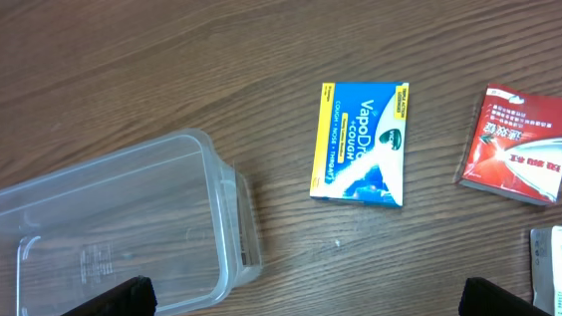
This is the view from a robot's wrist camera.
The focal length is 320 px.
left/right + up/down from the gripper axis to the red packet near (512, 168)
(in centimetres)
It's 16.6 centimetres to the right and 2.9 centimetres down in the gripper's frame.

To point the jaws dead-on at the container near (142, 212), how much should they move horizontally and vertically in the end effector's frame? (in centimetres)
In the gripper's frame, pointing the fingers straight at the container near (142, 212) calls for a shift of 17.9 centimetres to the left and 11.2 centimetres down.

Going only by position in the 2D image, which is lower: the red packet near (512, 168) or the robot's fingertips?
In the 2D image, the robot's fingertips appear lower than the red packet near (512, 168).

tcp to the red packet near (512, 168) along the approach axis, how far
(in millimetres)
Around 166 millimetres forward.

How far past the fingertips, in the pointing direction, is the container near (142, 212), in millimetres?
236 millimetres in the pointing direction.

